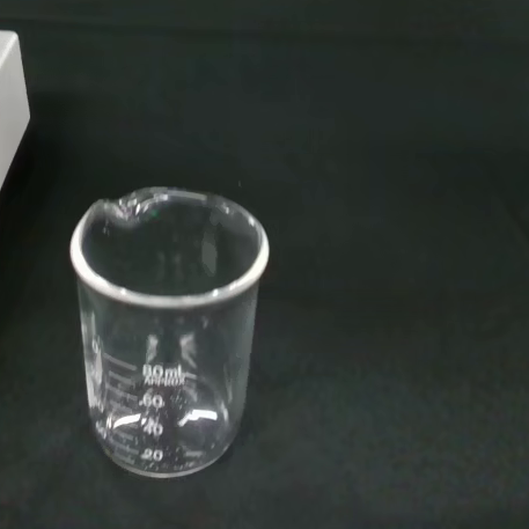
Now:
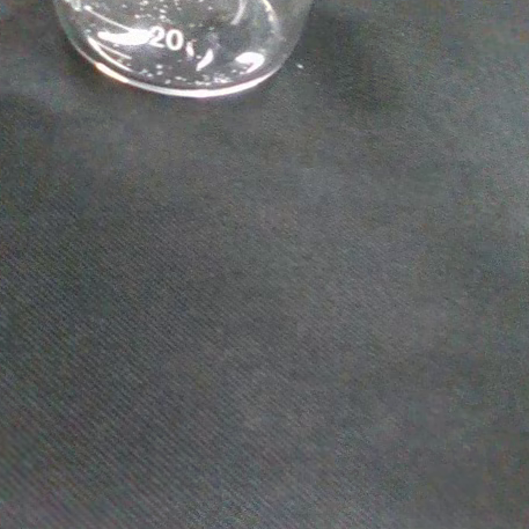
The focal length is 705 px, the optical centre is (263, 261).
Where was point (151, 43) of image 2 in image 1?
[158, 456]
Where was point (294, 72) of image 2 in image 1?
[242, 438]
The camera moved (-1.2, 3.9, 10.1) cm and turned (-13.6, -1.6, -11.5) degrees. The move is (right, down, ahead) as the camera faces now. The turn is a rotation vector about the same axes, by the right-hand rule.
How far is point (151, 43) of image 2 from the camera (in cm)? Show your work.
Match in image 1: (158, 456)
Lens distortion: small
With the camera's turn undone = (158, 456) rotated by (13.6, 1.6, 11.5) degrees = (162, 263)
Parallax in y = 263 - 43 = 220 px
Pixels from centre = 263 - 261 = 2 px
Depth = (focal length * move down - pixels from centre * move ahead) / parallax = (705 * 3.9 - 2 * 10.1) / 220 = (2749.5 - 20.2) / 220 = 2729.3 / 220 = 12.4 cm
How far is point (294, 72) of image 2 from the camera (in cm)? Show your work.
Match in image 1: (242, 438)
Lens distortion: small
With the camera's turn undone = (242, 438) rotated by (13.6, 1.6, 11.5) degrees = (245, 263)
Parallax in y = 263 - 72 = 191 px
Pixels from centre = 263 - 261 = 2 px
Depth = (focal length * move down - pixels from centre * move ahead) / parallax = (705 * 3.9 - 2 * 10.1) / 191 = (2749.5 - 20.2) / 191 = 2729.3 / 191 = 14.3 cm
